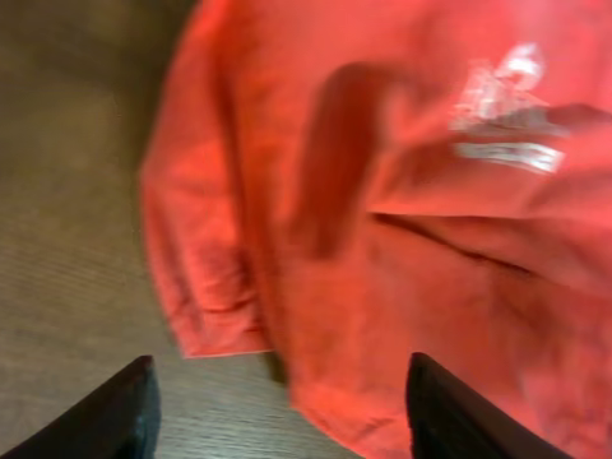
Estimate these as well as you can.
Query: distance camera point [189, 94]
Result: Roughly 143 mm.
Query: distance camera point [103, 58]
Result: Roughly 148 mm.
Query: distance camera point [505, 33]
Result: Roughly 268 mm.
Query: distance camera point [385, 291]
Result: Roughly 212 mm.
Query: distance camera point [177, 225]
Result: Roughly 144 mm.
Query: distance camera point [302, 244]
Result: Roughly 151 mm.
